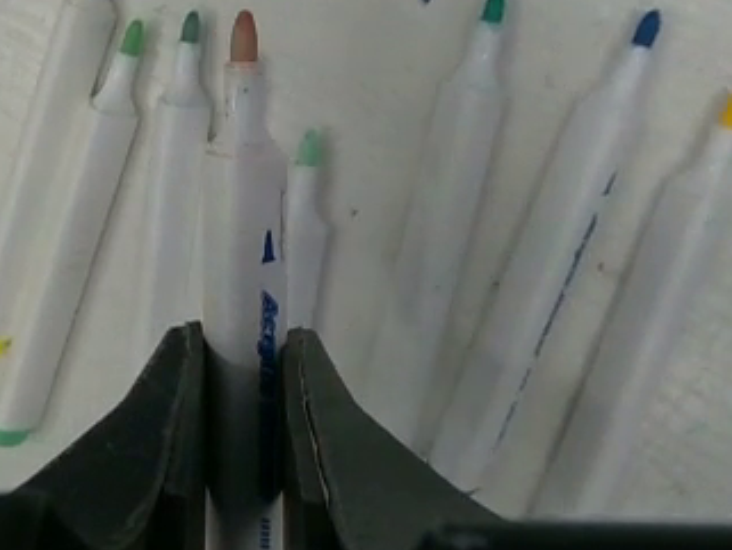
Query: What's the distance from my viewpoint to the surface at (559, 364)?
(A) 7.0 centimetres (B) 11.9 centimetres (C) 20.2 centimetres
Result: C
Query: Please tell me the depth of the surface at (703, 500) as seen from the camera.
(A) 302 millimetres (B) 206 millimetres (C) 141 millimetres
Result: B
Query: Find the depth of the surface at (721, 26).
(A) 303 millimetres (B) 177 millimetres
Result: B
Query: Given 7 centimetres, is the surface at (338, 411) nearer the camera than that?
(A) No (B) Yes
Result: A
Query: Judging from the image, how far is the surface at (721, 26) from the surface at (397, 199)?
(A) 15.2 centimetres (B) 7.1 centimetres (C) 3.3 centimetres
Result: B
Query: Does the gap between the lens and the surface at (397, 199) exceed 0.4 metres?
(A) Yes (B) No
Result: B
